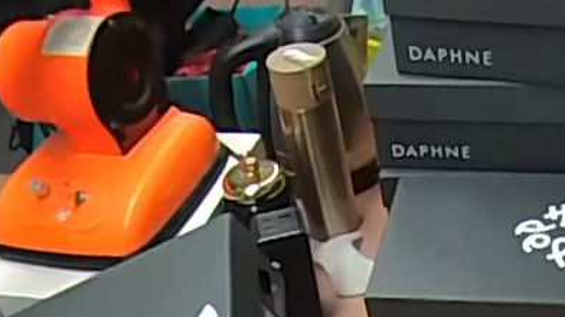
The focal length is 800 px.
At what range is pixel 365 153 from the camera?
3.475ft

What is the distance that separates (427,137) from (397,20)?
4.44 inches

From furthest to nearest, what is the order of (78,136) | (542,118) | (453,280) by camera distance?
(78,136) > (542,118) > (453,280)

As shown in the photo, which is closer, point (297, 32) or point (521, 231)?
point (521, 231)

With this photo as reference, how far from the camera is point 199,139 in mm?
946

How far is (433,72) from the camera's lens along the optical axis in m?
0.69

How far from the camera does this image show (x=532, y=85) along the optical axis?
65.7 cm

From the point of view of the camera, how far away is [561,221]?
637 mm

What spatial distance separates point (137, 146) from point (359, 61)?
0.30 m

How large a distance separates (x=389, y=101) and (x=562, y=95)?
0.490ft

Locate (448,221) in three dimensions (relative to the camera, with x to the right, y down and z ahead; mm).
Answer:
(141, 53, 673)

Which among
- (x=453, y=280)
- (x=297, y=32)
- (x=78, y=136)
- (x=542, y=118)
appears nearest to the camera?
(x=453, y=280)

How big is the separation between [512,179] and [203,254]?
0.28 meters

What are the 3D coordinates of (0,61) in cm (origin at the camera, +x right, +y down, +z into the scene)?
(-26.4, -9.2, 83.1)

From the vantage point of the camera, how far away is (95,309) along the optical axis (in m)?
0.68

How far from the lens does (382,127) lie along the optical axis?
0.71m

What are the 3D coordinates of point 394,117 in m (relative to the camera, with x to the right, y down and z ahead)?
(0.098, -0.037, 0.707)

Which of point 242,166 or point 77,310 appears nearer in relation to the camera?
point 77,310

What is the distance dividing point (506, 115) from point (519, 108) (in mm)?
14

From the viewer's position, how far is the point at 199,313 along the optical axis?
614 millimetres

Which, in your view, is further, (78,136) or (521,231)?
(78,136)

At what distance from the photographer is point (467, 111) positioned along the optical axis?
694 millimetres
